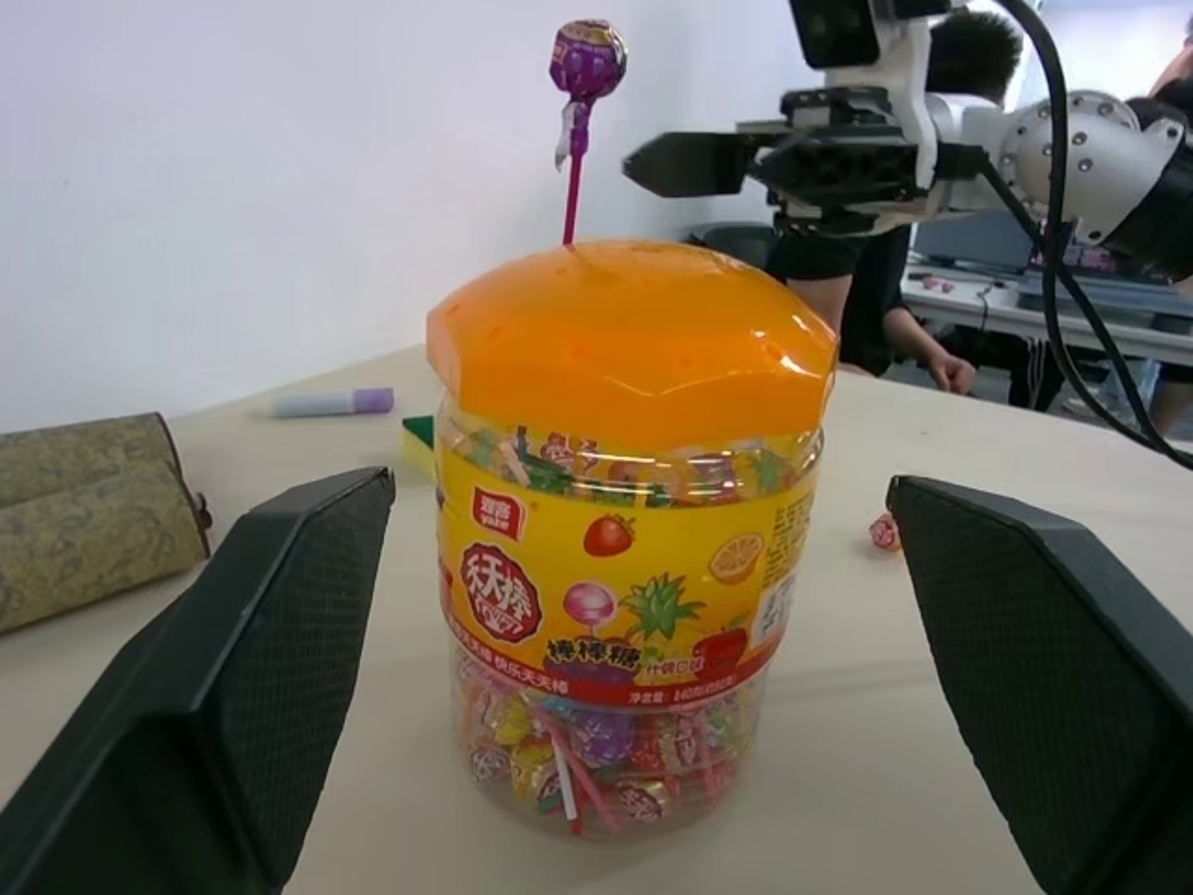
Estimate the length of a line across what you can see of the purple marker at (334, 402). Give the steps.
Actual span ≈ 9.4 cm
Edges: (270, 406), (393, 400)
Span in pixels = √((393 - 270)² + (406 - 400)²) = 123 px
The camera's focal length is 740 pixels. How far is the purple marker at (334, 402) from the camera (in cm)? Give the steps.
Distance = focal length × actual span / span in pixels = 740 × 9.4 / 123 = 56.6 cm
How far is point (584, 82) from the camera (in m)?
0.223
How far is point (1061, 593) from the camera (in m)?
0.068
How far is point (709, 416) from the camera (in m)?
0.178
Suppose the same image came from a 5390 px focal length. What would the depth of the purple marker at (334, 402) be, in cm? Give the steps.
Distance = focal length × actual span / span in pixels = 5390 × 9.4 / 123 = 411.9 cm
